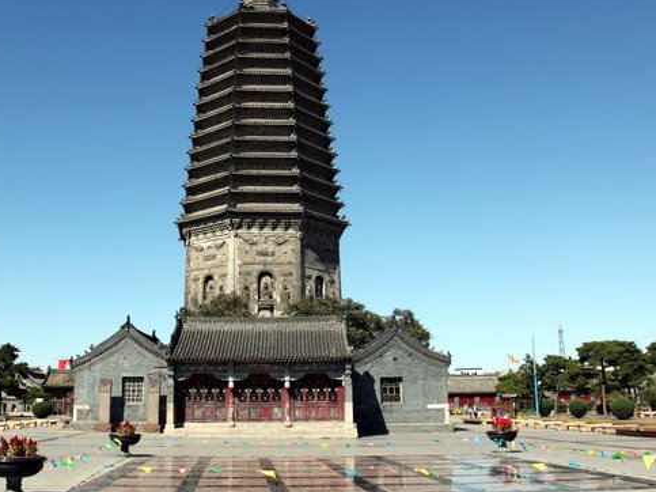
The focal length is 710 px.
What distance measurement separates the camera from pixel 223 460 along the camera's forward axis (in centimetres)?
2565

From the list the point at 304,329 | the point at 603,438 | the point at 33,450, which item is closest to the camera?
the point at 33,450

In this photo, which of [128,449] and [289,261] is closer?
[128,449]

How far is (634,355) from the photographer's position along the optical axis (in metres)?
62.3

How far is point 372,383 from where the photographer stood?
144ft

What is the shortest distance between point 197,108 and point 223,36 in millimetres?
7246

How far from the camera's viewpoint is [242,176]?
60.7m

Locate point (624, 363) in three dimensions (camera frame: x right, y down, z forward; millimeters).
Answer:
(24377, 9626, 61885)

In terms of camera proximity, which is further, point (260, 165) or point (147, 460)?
point (260, 165)

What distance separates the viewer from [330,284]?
6226 centimetres

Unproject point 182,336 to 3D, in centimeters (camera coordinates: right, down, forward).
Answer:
(-897, 552, 4321)

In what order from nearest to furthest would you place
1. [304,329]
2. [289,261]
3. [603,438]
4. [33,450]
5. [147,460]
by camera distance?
[33,450], [147,460], [603,438], [304,329], [289,261]

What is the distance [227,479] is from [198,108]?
168ft

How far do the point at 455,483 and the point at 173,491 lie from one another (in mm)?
7153

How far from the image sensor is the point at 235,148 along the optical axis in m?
61.4

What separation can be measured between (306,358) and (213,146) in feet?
92.2

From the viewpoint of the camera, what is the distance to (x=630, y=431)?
128ft

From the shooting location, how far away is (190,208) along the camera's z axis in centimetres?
6347

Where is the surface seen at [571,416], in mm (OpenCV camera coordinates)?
(21396, 15023, 66115)

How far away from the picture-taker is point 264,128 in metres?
62.1

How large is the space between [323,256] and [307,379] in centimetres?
2237

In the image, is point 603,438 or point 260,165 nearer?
point 603,438

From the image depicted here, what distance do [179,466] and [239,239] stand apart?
3737cm
